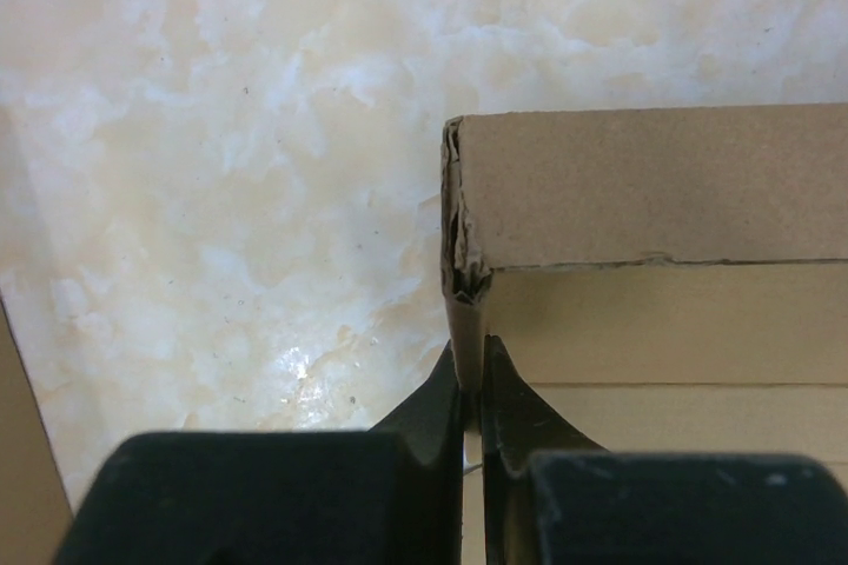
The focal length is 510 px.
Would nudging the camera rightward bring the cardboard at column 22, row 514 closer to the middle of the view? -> no
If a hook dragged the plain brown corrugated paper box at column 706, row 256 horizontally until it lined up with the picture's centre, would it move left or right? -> left
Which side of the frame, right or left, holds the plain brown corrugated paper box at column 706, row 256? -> right
